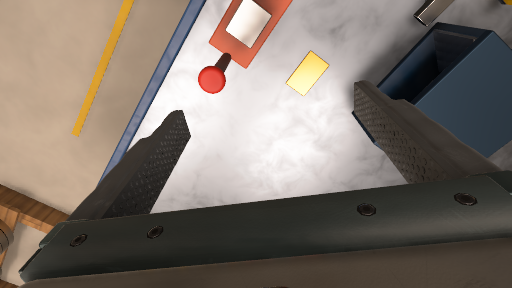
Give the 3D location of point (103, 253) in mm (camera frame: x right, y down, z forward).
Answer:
(-41, 30, 73)

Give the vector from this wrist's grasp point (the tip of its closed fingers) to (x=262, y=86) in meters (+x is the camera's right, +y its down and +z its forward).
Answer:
(0.005, -0.094, 0.352)

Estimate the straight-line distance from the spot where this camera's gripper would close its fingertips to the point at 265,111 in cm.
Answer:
38.1

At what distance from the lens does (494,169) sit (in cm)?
9.0

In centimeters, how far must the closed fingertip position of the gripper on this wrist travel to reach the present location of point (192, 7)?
36.5

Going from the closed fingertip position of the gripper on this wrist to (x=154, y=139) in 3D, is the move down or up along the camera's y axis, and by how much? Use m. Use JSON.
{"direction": "down", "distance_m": 0.023}

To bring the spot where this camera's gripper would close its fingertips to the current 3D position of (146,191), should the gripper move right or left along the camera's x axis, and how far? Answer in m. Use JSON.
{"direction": "left", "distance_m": 0.066}

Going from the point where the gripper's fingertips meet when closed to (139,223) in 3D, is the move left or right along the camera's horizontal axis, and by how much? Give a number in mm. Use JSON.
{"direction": "left", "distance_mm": 44}

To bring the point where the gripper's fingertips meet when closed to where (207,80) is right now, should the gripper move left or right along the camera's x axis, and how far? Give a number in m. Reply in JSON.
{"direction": "left", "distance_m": 0.054}

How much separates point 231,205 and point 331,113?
536 mm

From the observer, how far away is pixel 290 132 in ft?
1.994

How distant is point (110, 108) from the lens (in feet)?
4.980

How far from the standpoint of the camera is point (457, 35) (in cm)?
42.0

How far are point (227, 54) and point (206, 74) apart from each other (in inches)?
7.15

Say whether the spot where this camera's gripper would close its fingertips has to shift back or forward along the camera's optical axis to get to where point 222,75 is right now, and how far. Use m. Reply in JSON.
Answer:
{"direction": "forward", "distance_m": 0.041}

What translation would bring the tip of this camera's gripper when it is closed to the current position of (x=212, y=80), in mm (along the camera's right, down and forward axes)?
(-49, -33, 42)

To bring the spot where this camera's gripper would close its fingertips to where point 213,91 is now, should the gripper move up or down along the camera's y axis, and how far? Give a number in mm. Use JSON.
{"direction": "up", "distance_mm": 24}

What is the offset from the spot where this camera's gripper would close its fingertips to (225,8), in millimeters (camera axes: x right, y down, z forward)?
(-65, -222, 284)

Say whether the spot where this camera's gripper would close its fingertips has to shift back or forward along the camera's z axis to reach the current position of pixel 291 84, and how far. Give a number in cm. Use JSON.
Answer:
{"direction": "forward", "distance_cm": 34.4}

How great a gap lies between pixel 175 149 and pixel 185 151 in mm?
471
